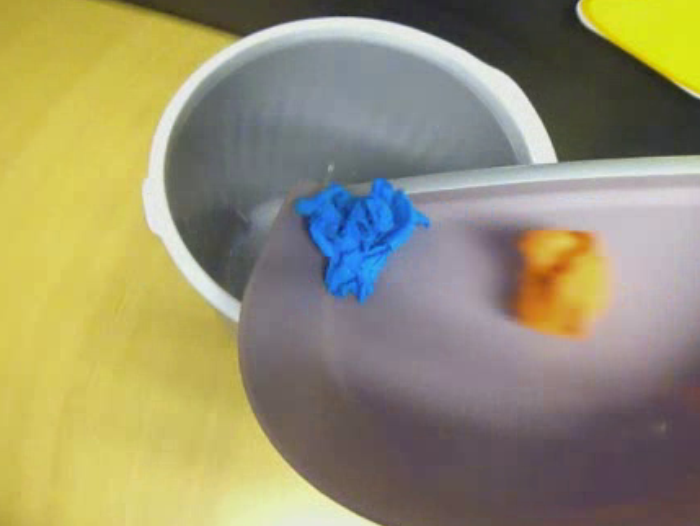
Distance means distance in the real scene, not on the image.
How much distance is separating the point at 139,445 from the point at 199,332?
123mm

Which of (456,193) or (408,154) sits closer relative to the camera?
(456,193)

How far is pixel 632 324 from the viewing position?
150 mm

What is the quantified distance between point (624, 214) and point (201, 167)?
23.5 centimetres

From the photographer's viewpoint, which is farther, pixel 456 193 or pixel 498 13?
pixel 498 13

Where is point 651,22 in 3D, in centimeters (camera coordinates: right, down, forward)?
(15.6, -16.7, 23.7)

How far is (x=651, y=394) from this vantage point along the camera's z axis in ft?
0.456

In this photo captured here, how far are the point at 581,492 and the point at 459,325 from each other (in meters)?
0.076

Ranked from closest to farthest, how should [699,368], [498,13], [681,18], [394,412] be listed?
[699,368] < [394,412] < [681,18] < [498,13]

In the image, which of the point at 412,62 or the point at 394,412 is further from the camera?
the point at 412,62

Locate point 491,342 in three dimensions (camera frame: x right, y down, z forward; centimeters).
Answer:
(4.8, 3.1, 17.0)

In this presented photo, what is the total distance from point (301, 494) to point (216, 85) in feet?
1.146

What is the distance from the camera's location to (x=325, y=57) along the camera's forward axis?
30.2cm

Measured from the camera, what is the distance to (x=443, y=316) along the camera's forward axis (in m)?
0.181

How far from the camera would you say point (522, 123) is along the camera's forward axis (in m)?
0.284

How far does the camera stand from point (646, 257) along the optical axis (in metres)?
0.153

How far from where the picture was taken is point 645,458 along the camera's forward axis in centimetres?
12.8

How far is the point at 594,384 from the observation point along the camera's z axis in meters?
0.149

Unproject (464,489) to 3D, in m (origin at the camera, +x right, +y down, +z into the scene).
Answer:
(0.030, 0.079, 0.144)

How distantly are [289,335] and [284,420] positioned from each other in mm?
39

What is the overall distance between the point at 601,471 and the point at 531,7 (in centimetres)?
29.4

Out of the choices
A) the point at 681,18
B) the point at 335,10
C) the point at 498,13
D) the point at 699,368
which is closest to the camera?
the point at 699,368

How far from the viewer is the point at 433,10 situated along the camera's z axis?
318mm
